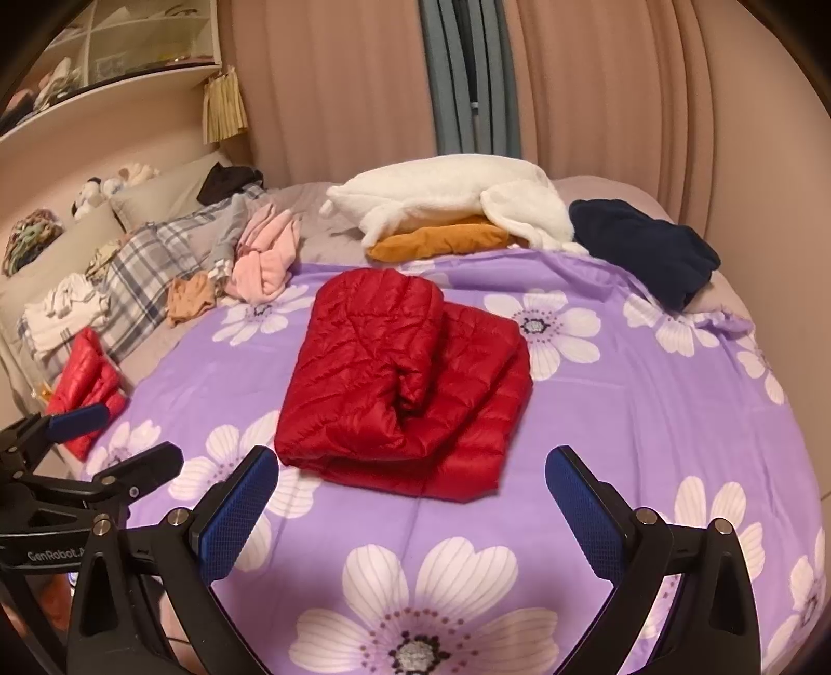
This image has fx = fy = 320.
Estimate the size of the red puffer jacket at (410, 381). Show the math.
Physical span ≈ 22.1 cm
Edge pixels: (378, 489), (439, 290)
Span in the image = √((439 - 378)² + (489 - 290)²) = 208 px
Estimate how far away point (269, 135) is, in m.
1.25
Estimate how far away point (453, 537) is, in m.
0.28
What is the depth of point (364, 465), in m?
0.31
